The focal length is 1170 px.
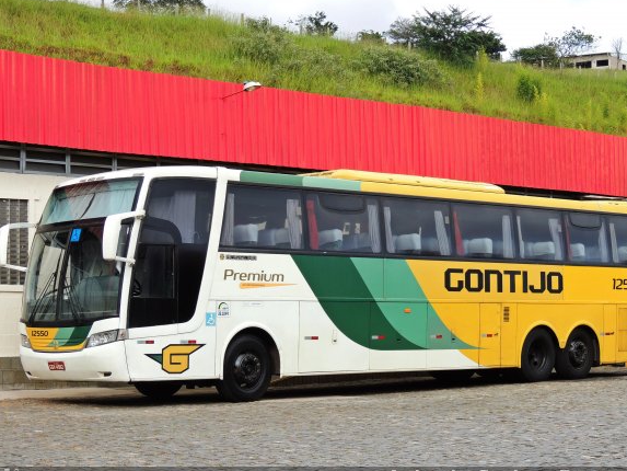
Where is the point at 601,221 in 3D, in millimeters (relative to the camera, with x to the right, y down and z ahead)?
(5704, -271, 23069)

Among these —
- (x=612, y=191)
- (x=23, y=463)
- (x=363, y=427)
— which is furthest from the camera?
(x=612, y=191)

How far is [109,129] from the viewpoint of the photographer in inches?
870

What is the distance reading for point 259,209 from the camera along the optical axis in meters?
17.5

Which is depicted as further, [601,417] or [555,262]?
[555,262]

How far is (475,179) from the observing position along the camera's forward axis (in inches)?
1154

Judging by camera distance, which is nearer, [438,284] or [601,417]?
[601,417]

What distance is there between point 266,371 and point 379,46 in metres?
33.0

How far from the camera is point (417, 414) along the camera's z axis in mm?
14181

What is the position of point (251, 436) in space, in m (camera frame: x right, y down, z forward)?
(-0.63, 2.04, 11.88)

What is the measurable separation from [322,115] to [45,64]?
6939 millimetres

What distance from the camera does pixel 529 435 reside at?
1173 cm

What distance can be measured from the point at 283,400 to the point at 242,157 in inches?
319

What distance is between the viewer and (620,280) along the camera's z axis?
23193 mm

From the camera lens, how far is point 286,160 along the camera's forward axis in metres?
25.2

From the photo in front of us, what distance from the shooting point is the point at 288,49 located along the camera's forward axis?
38.9 m

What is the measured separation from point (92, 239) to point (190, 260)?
4.60 ft

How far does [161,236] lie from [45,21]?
853 inches

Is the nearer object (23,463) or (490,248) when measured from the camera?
(23,463)

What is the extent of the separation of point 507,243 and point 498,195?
2.96ft

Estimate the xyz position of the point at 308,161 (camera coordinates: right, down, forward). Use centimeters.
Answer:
(-12, -162, 2564)

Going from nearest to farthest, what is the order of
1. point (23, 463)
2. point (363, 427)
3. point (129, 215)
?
1. point (23, 463)
2. point (363, 427)
3. point (129, 215)

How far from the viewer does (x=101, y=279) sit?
52.9 feet
